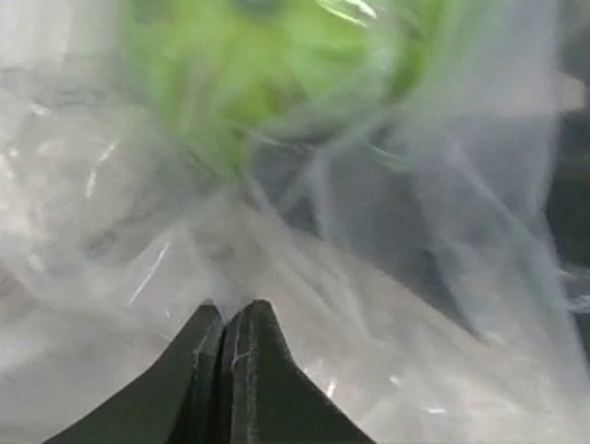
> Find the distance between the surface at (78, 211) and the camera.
0.161 m
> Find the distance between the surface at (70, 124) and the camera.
0.160 m
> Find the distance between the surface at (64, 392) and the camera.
0.158 m
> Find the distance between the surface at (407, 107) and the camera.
0.129 m
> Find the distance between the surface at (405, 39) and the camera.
0.129 m
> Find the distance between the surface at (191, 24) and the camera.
0.134 m
